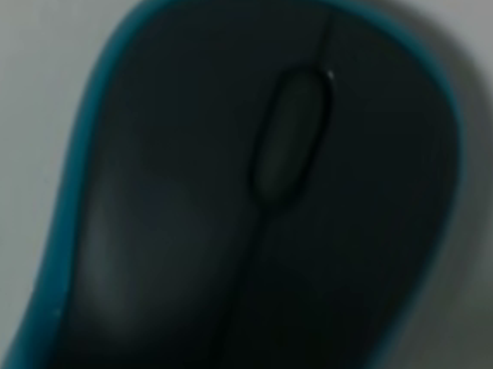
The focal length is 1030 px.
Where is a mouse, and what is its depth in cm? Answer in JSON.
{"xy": [259, 185], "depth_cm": 14.9}
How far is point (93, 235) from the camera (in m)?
0.153
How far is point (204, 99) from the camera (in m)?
0.151
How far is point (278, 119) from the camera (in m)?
0.149
